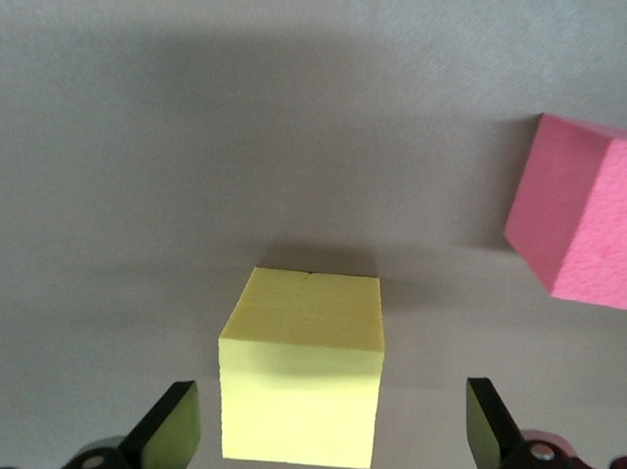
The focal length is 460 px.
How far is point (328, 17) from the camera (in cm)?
18.4
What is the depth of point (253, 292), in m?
0.200
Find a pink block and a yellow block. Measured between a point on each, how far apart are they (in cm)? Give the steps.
Pink block: at (624, 218), depth ~ 15.3 cm
Yellow block: at (302, 367), depth ~ 17.1 cm
Offset across the image ~ 12.5 cm
Depth offset = 17.1 - 15.3 = 1.8 cm
Total distance = sqrt(offset across the image**2 + depth offset**2) = sqrt(12.5**2 + 1.8**2) = 12.6 cm
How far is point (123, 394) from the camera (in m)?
0.249
